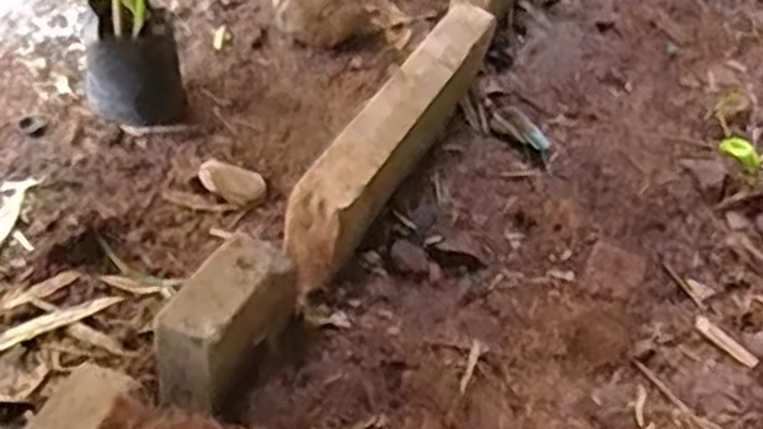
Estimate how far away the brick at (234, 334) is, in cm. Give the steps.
Edges: (280, 248), (160, 398)
True span ≈ 22.1 cm
Span in pixels = √((280 - 160)² + (398 - 248)²) = 192 px
Focal length ≈ 890 px
Depth = focal length × true span / span in pixels = 890 × 22.1 / 192 = 102.4 cm
